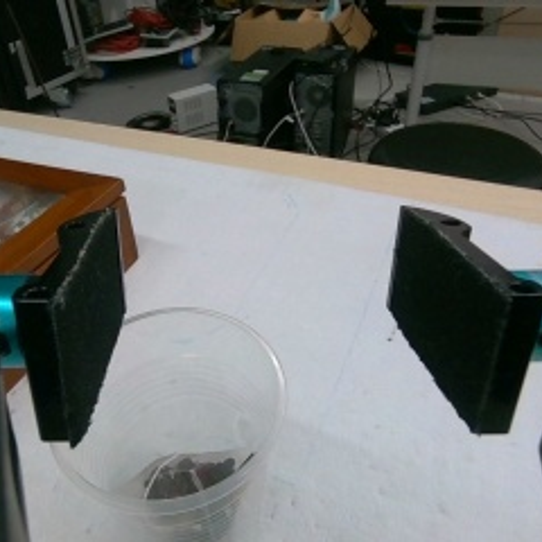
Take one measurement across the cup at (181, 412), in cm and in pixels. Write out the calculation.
Physical size ≈ 6.6 cm
Opposite edges: (119, 511), (239, 322)
Size in pixels = sqrt((239 - 119)^2 + (511 - 322)^2) = 224 px
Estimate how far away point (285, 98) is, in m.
1.64
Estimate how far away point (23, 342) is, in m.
0.08
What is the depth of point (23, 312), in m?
0.07
